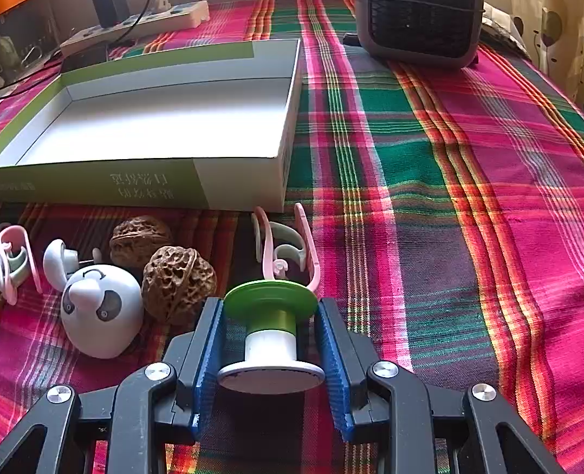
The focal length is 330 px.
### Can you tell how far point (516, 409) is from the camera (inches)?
3.8 inches

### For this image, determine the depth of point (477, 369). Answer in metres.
0.109 metres

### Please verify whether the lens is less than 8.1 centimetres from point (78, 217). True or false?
false

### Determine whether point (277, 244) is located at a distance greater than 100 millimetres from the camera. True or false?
true

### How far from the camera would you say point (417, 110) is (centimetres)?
21.7 centimetres

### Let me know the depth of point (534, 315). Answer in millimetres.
117 millimetres

